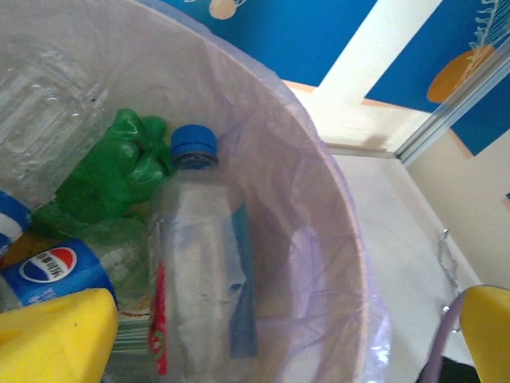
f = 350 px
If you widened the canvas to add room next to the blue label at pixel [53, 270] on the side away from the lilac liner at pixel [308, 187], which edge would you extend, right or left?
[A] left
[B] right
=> [A]
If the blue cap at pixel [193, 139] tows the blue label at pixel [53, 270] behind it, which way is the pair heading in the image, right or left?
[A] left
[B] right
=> [B]
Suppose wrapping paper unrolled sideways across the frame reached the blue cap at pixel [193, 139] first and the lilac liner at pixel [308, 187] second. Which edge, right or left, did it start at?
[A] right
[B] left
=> [B]
